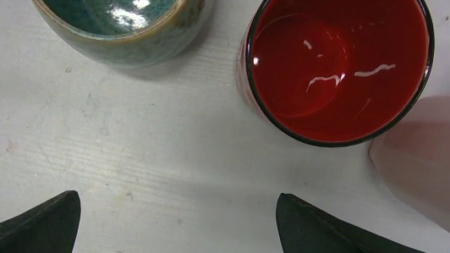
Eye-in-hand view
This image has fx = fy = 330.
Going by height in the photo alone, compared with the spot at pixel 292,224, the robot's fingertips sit higher.
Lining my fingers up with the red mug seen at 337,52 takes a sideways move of 109mm right.
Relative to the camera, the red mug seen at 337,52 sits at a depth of 230mm.
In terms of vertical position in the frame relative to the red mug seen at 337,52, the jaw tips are further down.
